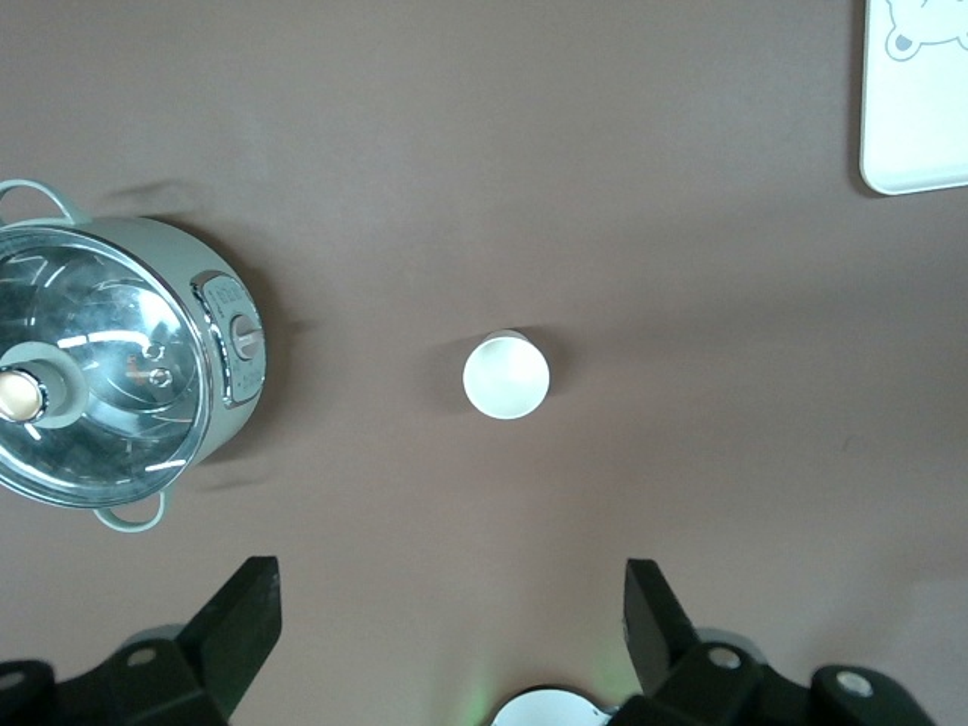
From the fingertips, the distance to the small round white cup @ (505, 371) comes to 0.37 m.
